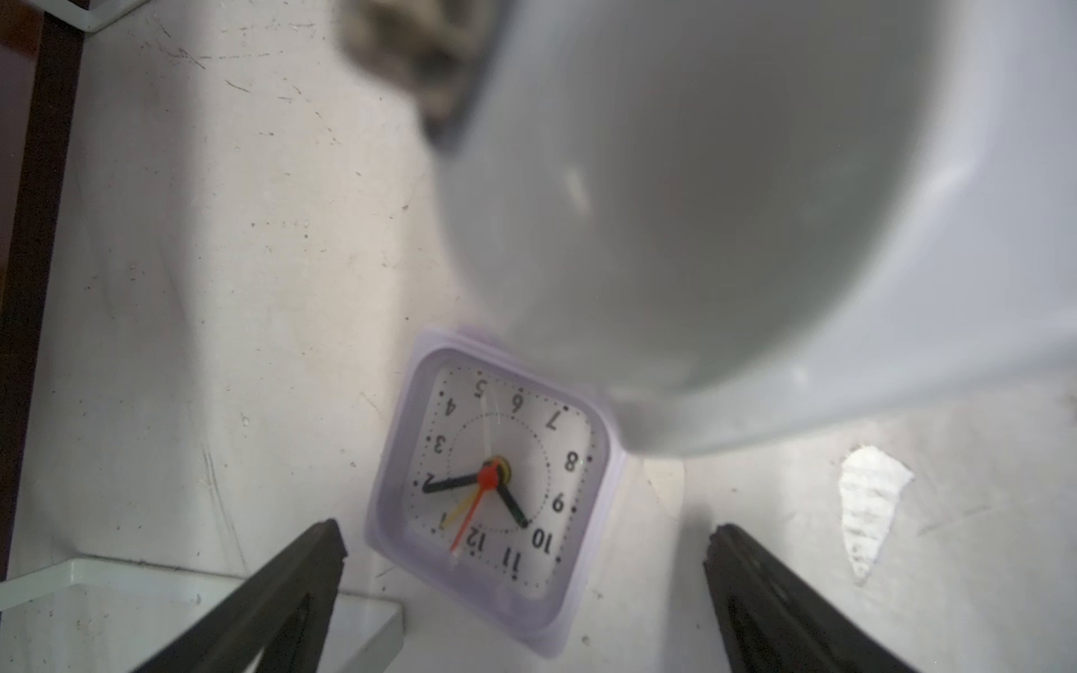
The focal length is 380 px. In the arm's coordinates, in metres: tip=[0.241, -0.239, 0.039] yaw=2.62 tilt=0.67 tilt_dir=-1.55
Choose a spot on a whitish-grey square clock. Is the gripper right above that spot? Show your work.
Whitish-grey square clock: pixel (490, 496)
Going straight down, the gripper lands at: (531, 544)
Gap right in the picture: about -0.011 m
Gap up in the picture: about 0.010 m
Picture right, in the arm's axes = (cos(yaw), sin(yaw)) = (cos(2.62), sin(2.62)) = (-0.867, 0.498)
Picture up, in the arm's axes = (-sin(yaw), cos(yaw)) = (-0.498, -0.867)
Move = gap right * picture right + gap up * picture up = -0.011 * (-0.867, 0.498) + 0.010 * (-0.498, -0.867) = (0.005, -0.014) m
Goal = tip + move = (0.241, -0.239) + (0.005, -0.014) = (0.246, -0.253) m
Distance to move = sqrt(0.005^2 + (-0.014)^2) = 0.015 m
Lined up (within 0.02 m)? 0.015 < 0.02, so yes
